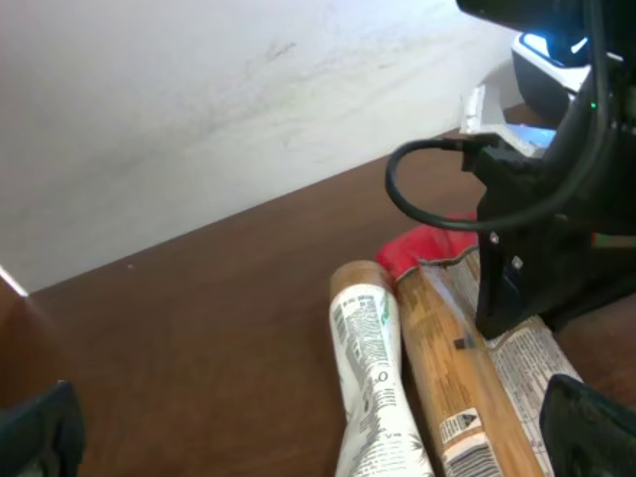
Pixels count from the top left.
Is the point at (239, 77) nearer the camera than the point at (13, 213), or is it the reverse?
the point at (239, 77)

How far off is the point at (563, 453) from whoever took this picture? A rough figure will do.
9 cm

Would the point at (64, 234) be more than 200 cm from the camera in this shot? Write 1 for yes and 0 for no.
0

